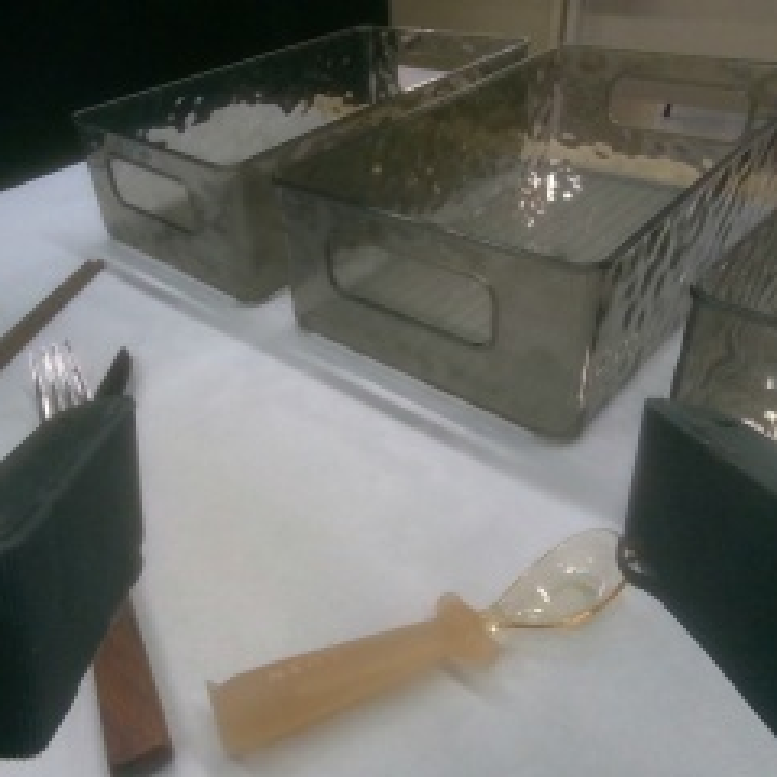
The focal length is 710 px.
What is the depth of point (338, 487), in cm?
26.2
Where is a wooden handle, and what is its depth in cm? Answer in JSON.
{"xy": [292, 691], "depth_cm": 18.5}
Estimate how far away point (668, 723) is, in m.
0.182
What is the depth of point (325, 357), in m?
0.328
